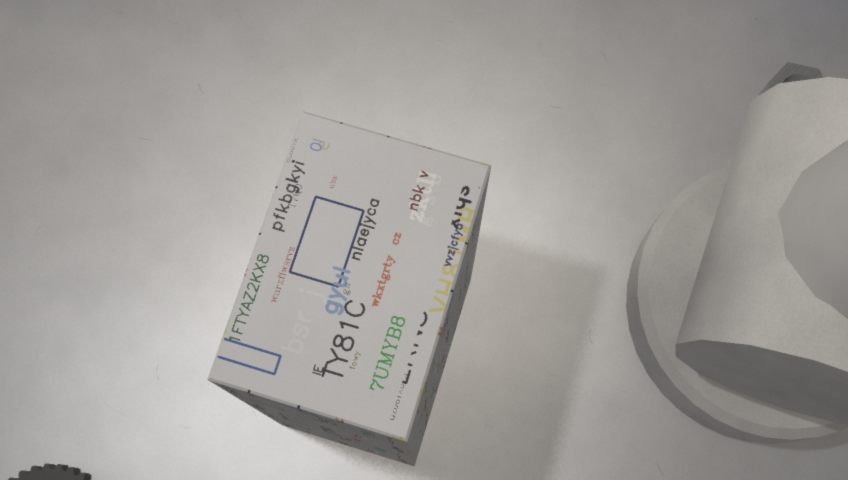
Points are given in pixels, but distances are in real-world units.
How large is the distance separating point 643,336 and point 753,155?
10.3cm

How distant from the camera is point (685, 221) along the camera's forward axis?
458 mm

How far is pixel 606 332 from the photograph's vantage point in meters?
0.48

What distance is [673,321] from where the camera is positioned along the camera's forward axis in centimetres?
44.7

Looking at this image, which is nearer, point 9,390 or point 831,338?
point 831,338

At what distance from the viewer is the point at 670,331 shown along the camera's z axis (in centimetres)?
44.6

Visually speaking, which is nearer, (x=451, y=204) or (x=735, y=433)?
(x=451, y=204)

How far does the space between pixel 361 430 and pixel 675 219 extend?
0.645ft

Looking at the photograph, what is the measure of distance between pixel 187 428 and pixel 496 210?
169 mm

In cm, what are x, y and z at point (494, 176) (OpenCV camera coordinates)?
(3.3, -2.9, 50.0)

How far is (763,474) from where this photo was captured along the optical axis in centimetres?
46.6

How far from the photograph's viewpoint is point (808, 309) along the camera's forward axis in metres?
0.34

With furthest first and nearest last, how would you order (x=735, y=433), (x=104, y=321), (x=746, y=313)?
(x=104, y=321) → (x=735, y=433) → (x=746, y=313)

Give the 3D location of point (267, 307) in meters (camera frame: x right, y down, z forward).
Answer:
(-0.046, 0.020, 0.316)

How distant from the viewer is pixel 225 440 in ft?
1.54

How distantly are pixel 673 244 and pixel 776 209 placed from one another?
94 mm

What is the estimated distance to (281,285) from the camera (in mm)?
317

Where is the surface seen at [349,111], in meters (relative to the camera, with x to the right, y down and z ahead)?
(-0.035, -0.061, 0.508)

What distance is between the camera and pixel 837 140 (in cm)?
36.1

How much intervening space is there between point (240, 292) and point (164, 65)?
0.23 meters

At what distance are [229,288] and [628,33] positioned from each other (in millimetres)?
224

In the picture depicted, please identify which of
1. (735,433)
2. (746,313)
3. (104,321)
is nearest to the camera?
(746,313)

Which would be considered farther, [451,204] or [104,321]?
[104,321]
